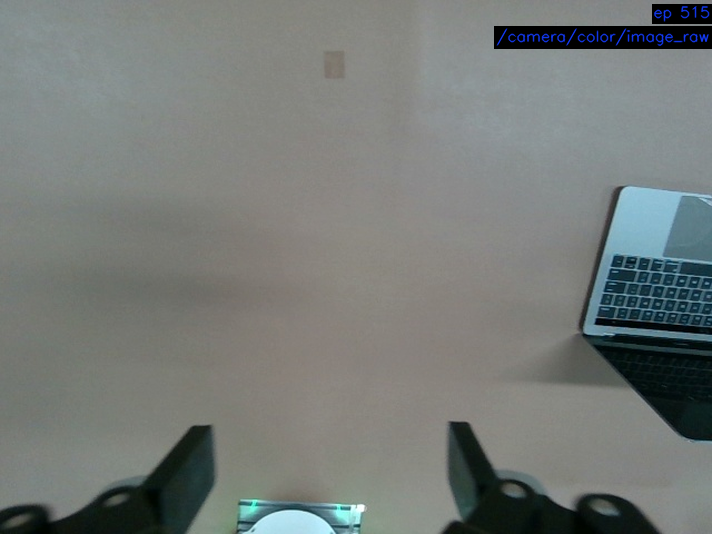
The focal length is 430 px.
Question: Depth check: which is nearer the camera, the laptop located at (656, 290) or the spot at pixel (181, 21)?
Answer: The spot at pixel (181, 21)

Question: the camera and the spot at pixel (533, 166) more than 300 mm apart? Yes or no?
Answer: Yes

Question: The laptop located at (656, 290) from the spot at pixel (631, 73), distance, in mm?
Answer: 291 mm

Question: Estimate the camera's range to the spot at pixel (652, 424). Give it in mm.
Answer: 668 mm

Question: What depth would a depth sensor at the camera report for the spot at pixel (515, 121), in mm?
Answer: 532 mm

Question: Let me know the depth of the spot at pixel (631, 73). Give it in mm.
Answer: 521 mm

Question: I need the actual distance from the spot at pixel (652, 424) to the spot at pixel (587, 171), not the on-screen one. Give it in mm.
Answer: 419 mm

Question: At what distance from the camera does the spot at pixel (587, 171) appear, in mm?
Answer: 553 mm

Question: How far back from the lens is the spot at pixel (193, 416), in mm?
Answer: 629 mm

